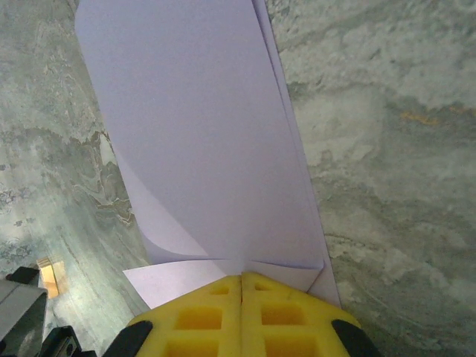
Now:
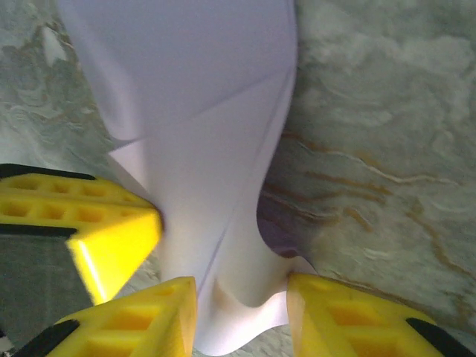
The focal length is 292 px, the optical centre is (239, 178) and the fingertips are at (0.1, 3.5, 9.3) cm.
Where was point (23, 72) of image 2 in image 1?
[84, 162]
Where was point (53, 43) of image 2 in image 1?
[107, 148]
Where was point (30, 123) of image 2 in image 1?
[88, 202]
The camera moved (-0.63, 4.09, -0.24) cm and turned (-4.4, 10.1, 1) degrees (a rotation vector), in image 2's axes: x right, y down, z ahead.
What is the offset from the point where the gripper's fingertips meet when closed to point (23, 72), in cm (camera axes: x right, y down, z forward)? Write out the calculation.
Match in image 1: (84, 162)
Lens distortion: small
With the camera's turn undone = (84, 162) rotated by (4.4, -10.1, -1) degrees = (8, 140)
Parallax in y = 140 - 72 = 68 px
Pixels from centre = 140 - 178 = -38 px
Depth = (focal length * move down - pixels from centre * move ahead) / parallax = (292 * 4.09 - (-38) * (-0.24)) / 68 = (1194.28 - 9.12) / 68 = 1185.16 / 68 = 17.4 cm
Right of the camera: about -13.1 cm
Down from the camera: about -6.4 cm
Offset = (right, down, depth) - fingertips = (-13.1, -6.4, 17.4) - (0.1, 3.5, 9.3) = (-13.2, -9.9, 8.1) cm
If I closed now, would that point be between the fingertips? no
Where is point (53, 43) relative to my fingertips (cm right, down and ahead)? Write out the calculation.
Match in image 1: (107, 148)
Lens distortion: small
With the camera's turn undone = (107, 148) rotated by (4.4, -10.1, -1) degrees = (36, 124)
Parallax in y = 124 - 43 = 81 px
Pixels from centre = 124 - 178 = -54 px
Depth = (focal length * move down - pixels from centre * move ahead) / parallax = (292 * 4.09 - (-54) * (-0.24)) / 81 = (1194.28 - 12.96) / 81 = 1181.32 / 81 = 14.6 cm
Right of the camera: about -9.4 cm
Down from the camera: about -6.9 cm
Offset = (right, down, depth) - fingertips = (-9.4, -6.9, 14.6) - (0.1, 3.5, 9.3) = (-9.5, -10.4, 5.3) cm
If I closed now, would that point be between the fingertips? no
